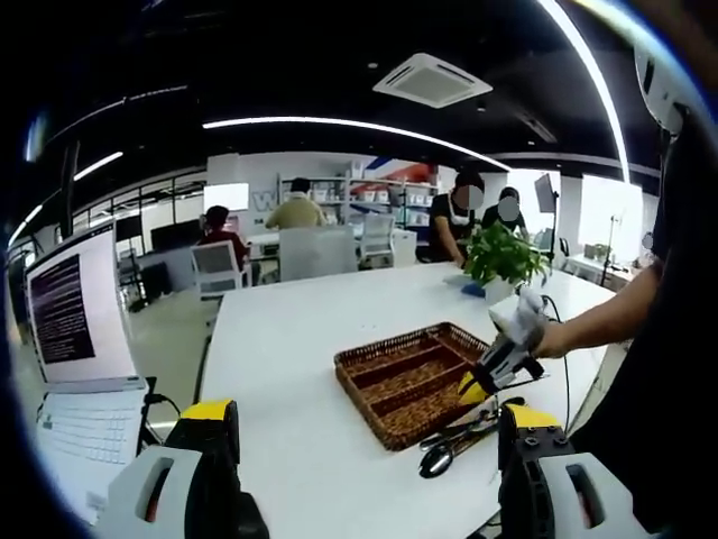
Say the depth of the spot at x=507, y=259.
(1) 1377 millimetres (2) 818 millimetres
(2)
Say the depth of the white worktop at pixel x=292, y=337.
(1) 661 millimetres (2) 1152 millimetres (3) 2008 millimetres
(1)
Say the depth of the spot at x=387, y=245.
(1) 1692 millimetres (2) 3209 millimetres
(2)
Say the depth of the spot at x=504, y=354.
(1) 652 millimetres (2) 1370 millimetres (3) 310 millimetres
(3)
